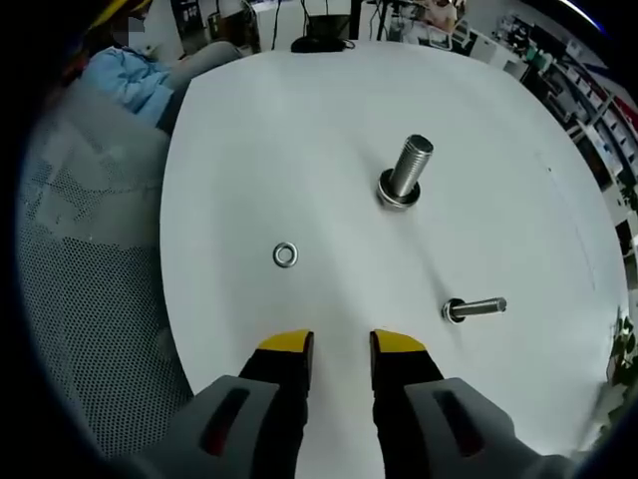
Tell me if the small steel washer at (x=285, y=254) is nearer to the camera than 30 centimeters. Yes.
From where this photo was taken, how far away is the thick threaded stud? ~13.4 centimeters.
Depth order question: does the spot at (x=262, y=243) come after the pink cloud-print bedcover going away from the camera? No pink cloud-print bedcover in this image.
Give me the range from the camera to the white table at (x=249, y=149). ~19.5 centimeters.
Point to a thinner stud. (x=477, y=308)
